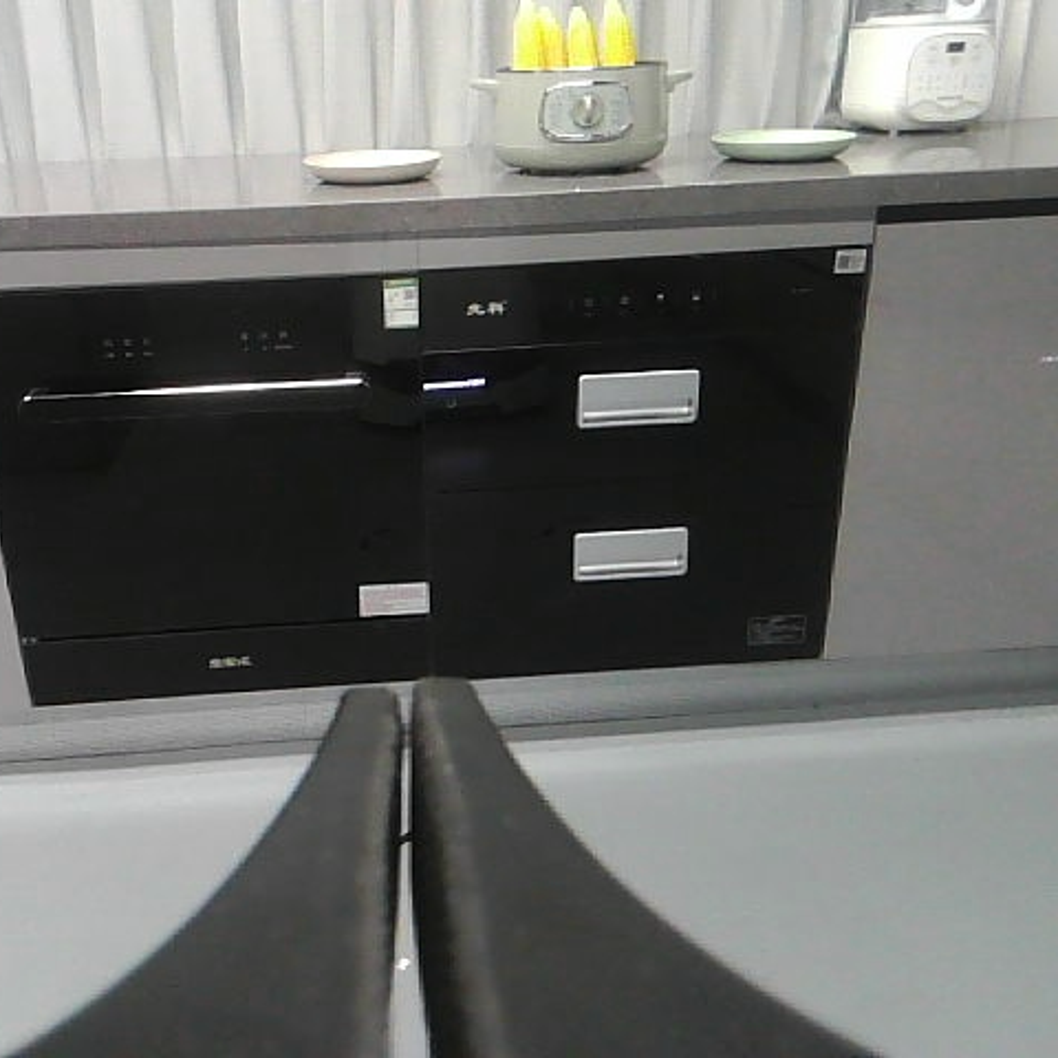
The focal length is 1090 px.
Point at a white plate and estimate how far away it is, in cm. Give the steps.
Location: (375, 166)
Opposite edges: (305, 167), (437, 167)
Size in pixels = 437 − 305 = 132 px
Actual size ≈ 18.0 cm
Distance from the camera = focal length × actual size ÷ size in pixels = 1090 × 18.0 ÷ 132 = 148.6 cm
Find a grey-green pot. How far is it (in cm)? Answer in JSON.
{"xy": [580, 115], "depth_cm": 141.1}
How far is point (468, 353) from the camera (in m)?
1.430
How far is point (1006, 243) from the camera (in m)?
1.402
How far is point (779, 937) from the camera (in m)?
1.277
